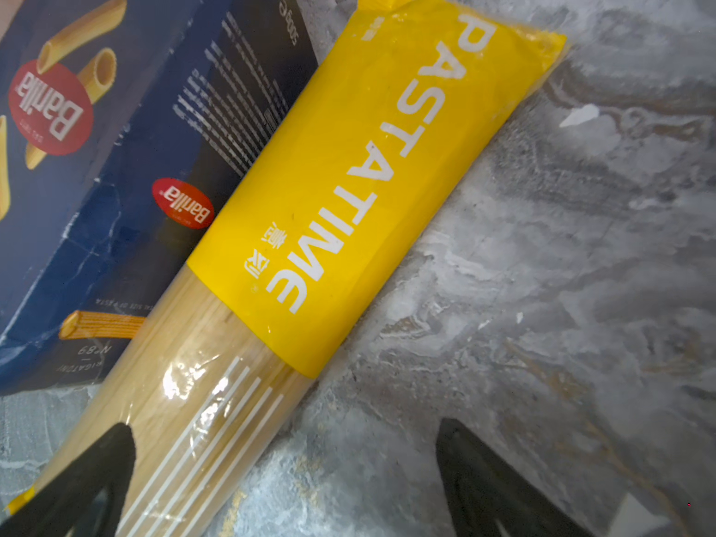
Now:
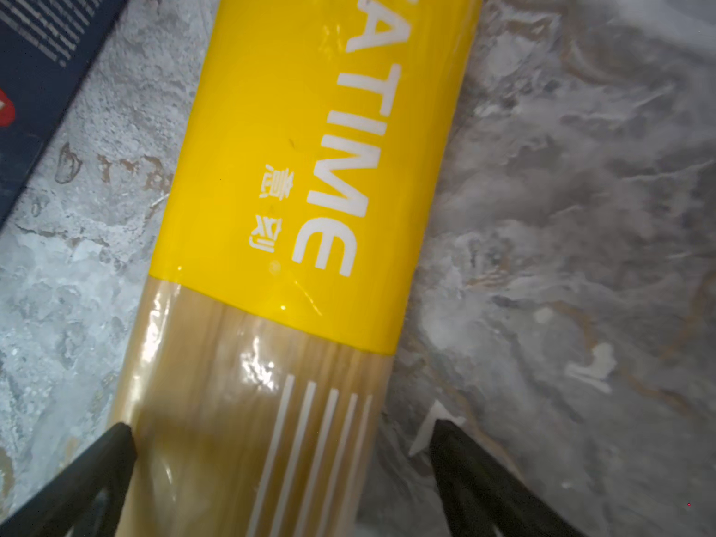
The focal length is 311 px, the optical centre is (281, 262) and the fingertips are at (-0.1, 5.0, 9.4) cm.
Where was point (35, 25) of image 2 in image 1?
[237, 156]
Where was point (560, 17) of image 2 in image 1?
[712, 119]
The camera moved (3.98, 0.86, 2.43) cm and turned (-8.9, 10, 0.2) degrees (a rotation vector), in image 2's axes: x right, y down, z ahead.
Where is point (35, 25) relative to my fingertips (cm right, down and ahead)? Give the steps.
Match in image 1: (237, 156)
Lens distortion: small
Corrected for the turn = (237, 156) rotated by (8.9, -10, -0.2) degrees = (174, 93)
Parallax in x = 174 − 35 = 139 px
Pixels from centre = 174 − 281 = -107 px
Depth = (focal length × move right − pixels from centre × move ahead) ÷ parallax = (311 × 3.98 − (-107) × 2.43) ÷ 139 = (1237.78 − (-260.01)) ÷ 139 = 1497.79 ÷ 139 = 10.8 cm
Right of the camera ≈ -8.5 cm
Down from the camera ≈ -7.8 cm
From the fingertips = (right, down, depth) − fingertips = (-8.5, -7.8, 10.8) − (-0.1, 5.0, 9.4) = (-8.4, -12.8, 1.4) cm
Is that point where the fingertips would close? no
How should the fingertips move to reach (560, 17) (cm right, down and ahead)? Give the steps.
Match in image 1: (712, 119)
Lens distortion: small
Corrected for the turn = (712, 119) rotated by (8.9, -10, -0.2) degrees = (607, 90)
Parallax in y = 90 − 17 = 73 px
Pixels from centre = 90 − 262 = -172 px
Depth = (focal length × move down − pixels from centre × move ahead) ÷ parallax = (311 × 0.86 − (-172) × 2.43) ÷ 73 = (267.46 − (-417.96)) ÷ 73 = 685.42 ÷ 73 = 9.4 cm
Right of the camera ≈ 8.5 cm
Down from the camera ≈ -6.9 cm
From the fingertips = (right, down, depth) − fingertips = (8.5, -6.9, 9.4) − (-0.1, 5.0, 9.4) = (8.6, -11.9, 0.0) cm
Is that point where the fingertips would close? no
